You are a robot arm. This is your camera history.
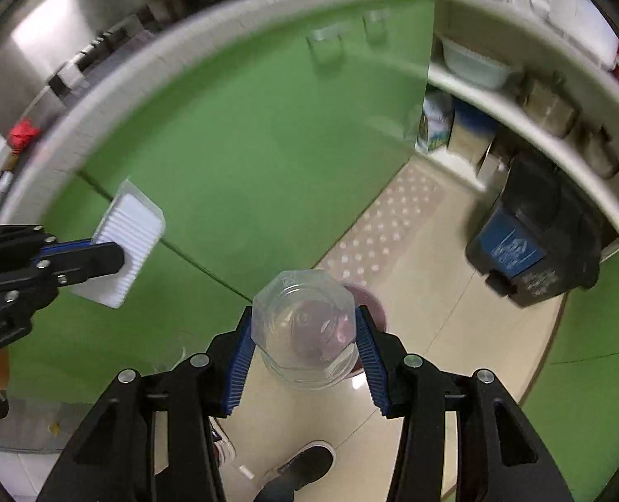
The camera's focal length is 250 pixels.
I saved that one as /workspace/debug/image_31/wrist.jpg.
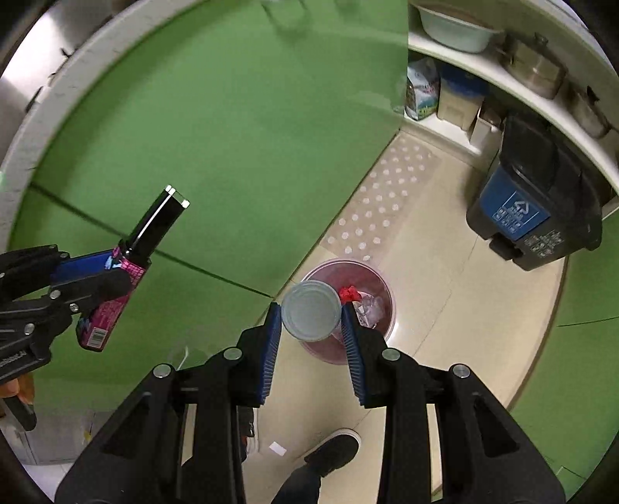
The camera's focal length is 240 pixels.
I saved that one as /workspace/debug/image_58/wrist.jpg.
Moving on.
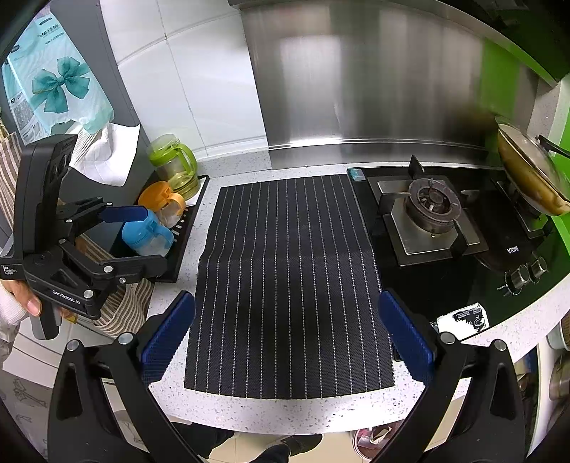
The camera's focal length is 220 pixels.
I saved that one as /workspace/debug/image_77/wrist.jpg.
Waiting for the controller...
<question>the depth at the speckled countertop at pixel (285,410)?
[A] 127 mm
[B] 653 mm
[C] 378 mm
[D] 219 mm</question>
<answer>[D]</answer>
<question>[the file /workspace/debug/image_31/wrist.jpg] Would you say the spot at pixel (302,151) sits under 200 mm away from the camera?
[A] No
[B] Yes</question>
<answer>[A]</answer>
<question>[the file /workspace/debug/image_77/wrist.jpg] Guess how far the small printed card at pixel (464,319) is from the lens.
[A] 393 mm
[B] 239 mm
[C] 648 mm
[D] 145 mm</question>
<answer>[B]</answer>
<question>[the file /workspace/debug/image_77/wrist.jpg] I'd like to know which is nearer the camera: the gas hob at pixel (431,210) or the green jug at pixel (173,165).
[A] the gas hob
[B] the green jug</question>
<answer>[A]</answer>
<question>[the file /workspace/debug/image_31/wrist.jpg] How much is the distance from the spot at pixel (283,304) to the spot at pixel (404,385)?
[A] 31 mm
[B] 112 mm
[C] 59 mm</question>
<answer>[C]</answer>
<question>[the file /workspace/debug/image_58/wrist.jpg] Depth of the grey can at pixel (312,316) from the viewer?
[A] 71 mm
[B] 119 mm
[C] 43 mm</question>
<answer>[B]</answer>
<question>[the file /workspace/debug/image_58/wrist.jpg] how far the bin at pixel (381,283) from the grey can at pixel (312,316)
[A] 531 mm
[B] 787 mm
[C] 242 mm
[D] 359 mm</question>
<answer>[D]</answer>
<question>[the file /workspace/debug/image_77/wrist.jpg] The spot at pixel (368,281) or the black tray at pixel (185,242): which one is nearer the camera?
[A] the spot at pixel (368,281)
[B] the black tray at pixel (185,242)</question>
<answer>[A]</answer>
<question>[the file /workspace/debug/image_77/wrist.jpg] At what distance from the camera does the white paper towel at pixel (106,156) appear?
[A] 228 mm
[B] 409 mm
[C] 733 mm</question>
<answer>[A]</answer>
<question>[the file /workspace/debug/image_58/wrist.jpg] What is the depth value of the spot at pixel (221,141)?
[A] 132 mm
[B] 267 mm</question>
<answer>[B]</answer>
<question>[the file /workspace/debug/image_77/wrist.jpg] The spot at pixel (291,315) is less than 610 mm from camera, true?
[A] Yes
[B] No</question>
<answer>[A]</answer>
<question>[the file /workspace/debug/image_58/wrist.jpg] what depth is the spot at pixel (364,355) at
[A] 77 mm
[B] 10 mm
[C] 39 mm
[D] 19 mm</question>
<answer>[A]</answer>
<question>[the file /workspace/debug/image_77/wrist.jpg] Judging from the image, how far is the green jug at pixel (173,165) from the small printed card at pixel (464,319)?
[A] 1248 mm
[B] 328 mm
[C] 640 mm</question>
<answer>[C]</answer>
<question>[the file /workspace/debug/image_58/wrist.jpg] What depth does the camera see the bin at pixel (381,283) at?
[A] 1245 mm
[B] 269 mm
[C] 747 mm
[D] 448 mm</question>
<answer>[D]</answer>
